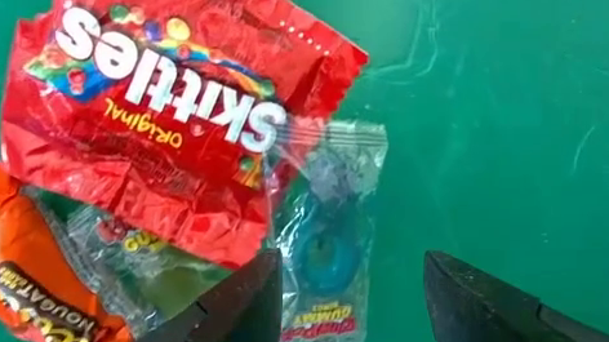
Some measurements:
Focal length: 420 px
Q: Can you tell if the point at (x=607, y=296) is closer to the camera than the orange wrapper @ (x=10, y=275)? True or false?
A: false
